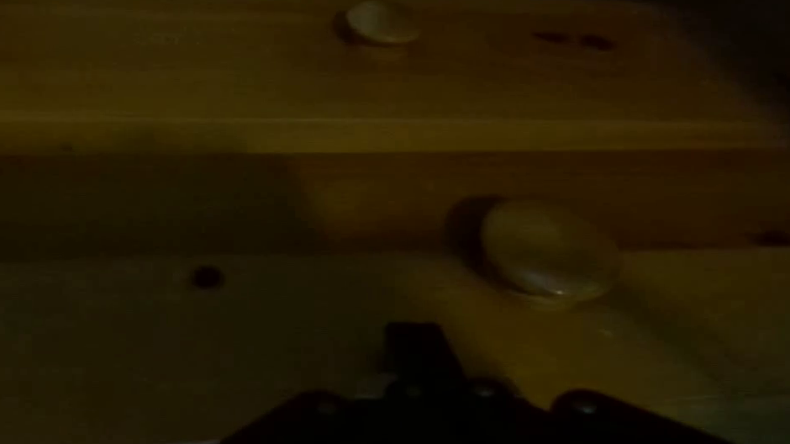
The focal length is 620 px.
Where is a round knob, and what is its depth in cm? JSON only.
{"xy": [381, 24], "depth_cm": 36.3}
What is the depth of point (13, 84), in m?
0.306
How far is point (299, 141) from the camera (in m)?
0.300
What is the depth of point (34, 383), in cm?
18.6
